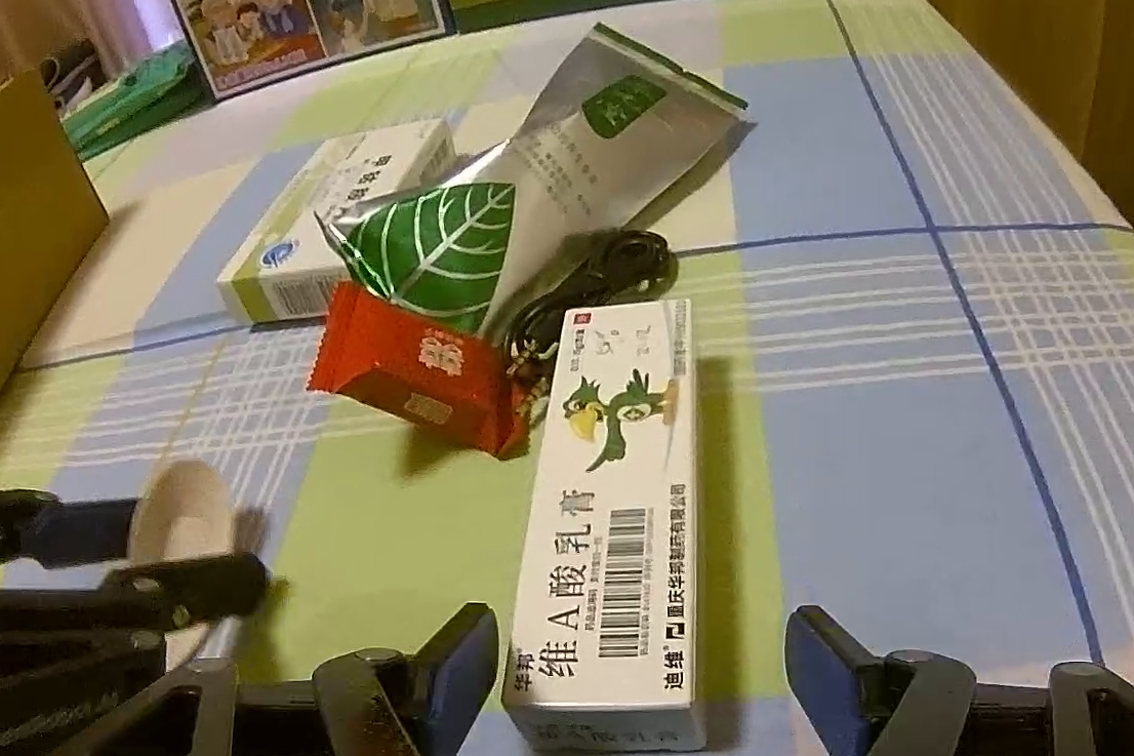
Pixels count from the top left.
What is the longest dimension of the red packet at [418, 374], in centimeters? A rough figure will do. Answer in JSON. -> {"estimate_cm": 7}
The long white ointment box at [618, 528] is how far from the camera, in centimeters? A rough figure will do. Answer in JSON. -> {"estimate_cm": 17}
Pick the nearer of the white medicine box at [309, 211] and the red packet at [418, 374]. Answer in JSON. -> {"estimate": "red packet"}
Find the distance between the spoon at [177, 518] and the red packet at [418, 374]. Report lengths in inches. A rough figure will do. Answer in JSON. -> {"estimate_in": 4}
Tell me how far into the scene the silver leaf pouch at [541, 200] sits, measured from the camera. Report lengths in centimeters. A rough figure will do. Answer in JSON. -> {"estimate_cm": 26}
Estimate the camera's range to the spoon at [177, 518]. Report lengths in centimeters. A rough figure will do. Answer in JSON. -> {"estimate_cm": 20}
